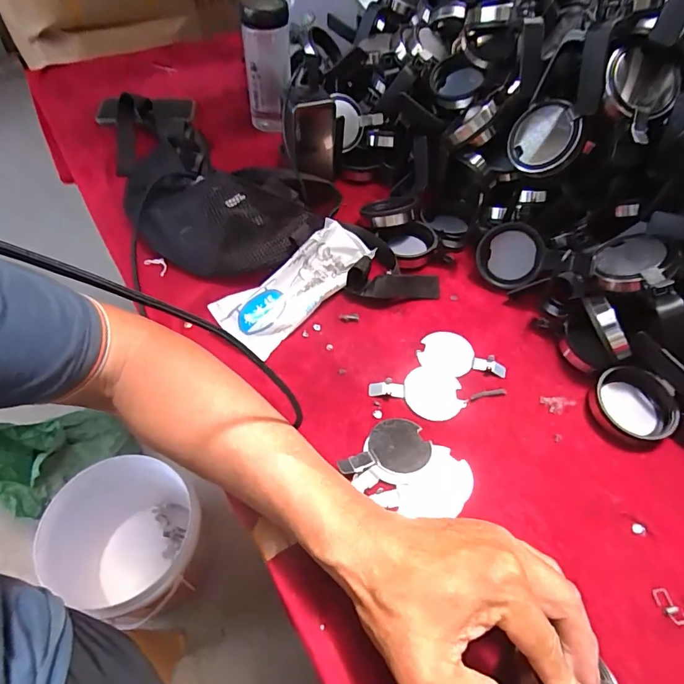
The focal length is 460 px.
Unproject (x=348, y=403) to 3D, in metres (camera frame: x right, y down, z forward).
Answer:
(0.006, 0.058, 0.427)

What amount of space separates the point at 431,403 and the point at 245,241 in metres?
0.27

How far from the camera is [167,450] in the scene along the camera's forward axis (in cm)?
34.1

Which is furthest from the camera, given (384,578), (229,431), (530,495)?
(530,495)

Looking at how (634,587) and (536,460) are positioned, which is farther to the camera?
(536,460)

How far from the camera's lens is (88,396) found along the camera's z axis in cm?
36.1

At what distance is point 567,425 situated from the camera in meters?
0.42

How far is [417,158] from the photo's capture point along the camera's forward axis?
0.61 m

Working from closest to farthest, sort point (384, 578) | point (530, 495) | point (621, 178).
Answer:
point (384, 578)
point (530, 495)
point (621, 178)

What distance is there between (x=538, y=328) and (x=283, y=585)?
35.7cm

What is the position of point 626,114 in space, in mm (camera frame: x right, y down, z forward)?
(264, -212, 423)

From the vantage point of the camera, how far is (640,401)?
0.44 metres

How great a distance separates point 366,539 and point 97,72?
94.4 centimetres

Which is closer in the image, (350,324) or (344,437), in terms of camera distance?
(344,437)

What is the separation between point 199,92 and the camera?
0.81 metres

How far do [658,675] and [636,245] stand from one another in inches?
13.83

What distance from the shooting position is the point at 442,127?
0.57 metres

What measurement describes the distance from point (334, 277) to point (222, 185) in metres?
0.18

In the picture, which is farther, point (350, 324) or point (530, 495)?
point (350, 324)

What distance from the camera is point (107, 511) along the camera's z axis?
952 millimetres

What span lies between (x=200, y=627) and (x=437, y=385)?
32.88 inches

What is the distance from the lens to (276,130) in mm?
747

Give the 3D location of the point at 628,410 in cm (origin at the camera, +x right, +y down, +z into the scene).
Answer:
(27.2, 6.5, 43.3)
